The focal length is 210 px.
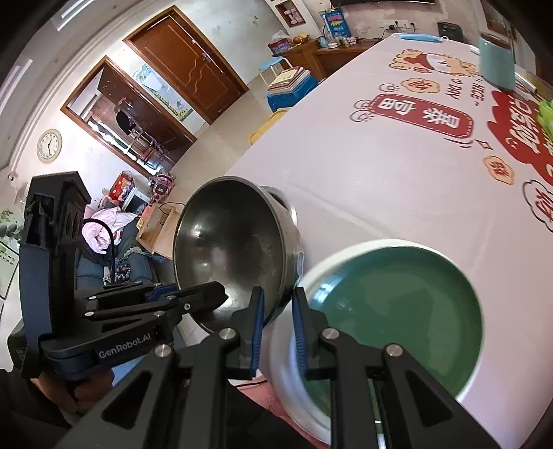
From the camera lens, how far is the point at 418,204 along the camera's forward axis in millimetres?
217

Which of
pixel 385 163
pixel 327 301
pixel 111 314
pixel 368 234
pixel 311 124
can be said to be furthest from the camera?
pixel 311 124

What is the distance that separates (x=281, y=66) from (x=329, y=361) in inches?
107.13

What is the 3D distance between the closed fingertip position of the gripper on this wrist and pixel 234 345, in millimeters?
58

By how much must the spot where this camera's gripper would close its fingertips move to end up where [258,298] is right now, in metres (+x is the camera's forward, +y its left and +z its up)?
(-0.021, 0.011, 0.004)

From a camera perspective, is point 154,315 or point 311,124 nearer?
point 154,315

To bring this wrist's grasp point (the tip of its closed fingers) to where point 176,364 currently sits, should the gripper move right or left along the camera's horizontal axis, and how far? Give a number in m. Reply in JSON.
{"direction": "left", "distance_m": 0.039}

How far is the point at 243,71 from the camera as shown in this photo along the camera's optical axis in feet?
8.769

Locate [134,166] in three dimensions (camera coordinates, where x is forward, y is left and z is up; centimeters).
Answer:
(244.3, 209.5, 104.2)

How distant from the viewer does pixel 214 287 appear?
165mm

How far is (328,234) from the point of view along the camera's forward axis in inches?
10.37

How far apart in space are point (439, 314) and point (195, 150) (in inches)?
122.29

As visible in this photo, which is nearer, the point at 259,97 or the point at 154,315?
the point at 154,315

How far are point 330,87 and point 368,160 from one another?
0.996 ft

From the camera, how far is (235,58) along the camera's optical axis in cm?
245.1

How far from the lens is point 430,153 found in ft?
0.758

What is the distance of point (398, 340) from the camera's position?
0.143 m

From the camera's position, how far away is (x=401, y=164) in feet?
0.820

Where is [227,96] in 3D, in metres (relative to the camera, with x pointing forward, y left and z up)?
(2.851, 0.832, 2.341)

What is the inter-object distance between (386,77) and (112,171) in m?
3.236

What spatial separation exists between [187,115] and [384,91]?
3109 millimetres

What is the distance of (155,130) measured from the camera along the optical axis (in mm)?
2899

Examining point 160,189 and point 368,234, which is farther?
point 160,189

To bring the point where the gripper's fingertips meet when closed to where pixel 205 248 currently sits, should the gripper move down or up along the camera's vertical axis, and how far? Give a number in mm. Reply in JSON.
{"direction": "up", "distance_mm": 27}

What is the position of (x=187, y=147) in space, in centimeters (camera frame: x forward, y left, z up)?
(291.5, 142.6, 142.3)

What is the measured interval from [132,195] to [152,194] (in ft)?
0.925

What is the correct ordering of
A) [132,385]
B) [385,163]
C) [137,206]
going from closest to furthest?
[132,385], [385,163], [137,206]
